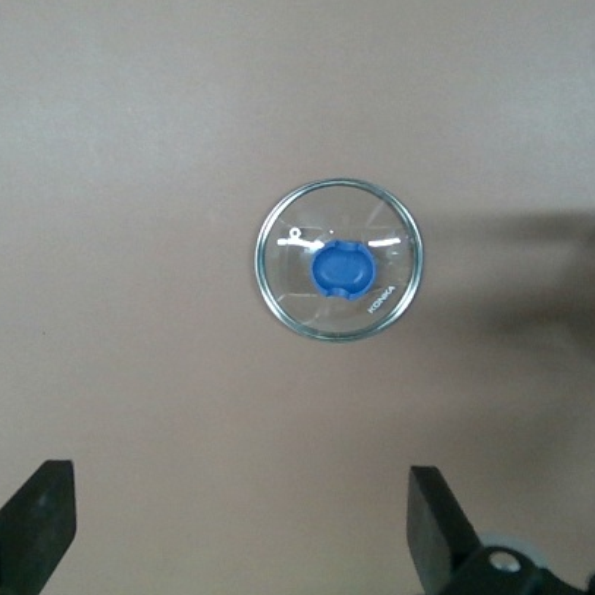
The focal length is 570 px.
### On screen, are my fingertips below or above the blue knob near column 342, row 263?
below

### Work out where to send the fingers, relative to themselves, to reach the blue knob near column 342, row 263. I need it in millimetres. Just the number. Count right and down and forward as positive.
+71, -48, +378

